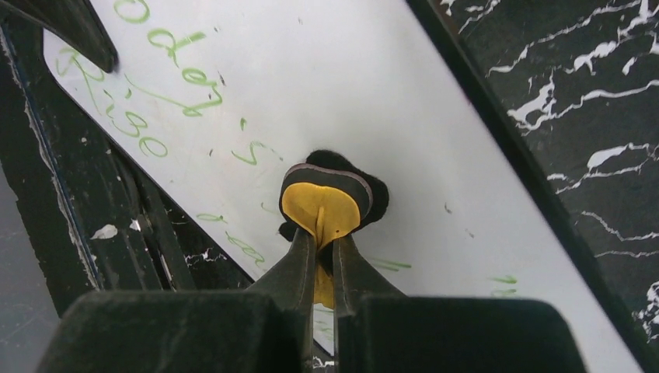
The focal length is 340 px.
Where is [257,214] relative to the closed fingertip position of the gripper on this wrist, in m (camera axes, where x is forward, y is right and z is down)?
(0.037, -0.032, -0.004)

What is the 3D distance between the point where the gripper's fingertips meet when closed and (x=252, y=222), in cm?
5.9

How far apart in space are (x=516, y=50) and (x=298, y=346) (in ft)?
0.88

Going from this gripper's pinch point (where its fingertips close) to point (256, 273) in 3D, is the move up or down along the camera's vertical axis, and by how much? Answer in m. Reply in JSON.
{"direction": "down", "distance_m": 0.043}

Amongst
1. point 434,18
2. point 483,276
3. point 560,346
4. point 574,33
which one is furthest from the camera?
point 574,33

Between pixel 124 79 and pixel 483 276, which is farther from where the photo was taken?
pixel 124 79

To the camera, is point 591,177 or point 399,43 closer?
point 399,43

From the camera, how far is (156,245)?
31.2cm

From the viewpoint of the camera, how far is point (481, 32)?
0.25m

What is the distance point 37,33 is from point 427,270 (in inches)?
16.38

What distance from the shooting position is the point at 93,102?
0.20m

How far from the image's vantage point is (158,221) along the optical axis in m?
0.31

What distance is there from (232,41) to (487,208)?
107 millimetres

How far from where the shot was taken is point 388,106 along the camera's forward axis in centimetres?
10.8

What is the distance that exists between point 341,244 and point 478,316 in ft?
0.28

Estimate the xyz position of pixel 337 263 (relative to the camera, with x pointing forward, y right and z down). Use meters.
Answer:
(0.100, 0.002, 0.022)

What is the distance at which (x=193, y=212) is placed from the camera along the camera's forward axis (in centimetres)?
22.5

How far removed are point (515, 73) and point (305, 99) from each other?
198 mm

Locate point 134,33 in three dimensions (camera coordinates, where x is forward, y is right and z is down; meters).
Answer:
(0.143, -0.084, -0.067)

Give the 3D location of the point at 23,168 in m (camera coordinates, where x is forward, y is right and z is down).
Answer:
(0.329, -0.303, -0.021)

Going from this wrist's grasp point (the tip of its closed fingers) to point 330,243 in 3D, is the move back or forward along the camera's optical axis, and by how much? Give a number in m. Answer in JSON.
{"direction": "back", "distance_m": 0.026}

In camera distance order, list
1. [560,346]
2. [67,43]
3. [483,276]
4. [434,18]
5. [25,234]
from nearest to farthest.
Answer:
[560,346] < [434,18] < [483,276] < [67,43] < [25,234]

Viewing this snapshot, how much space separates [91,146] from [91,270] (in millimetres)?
118

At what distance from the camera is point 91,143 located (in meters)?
0.32

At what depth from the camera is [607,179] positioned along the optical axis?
237mm

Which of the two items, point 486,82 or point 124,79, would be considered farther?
point 486,82

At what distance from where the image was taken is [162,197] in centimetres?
30.8
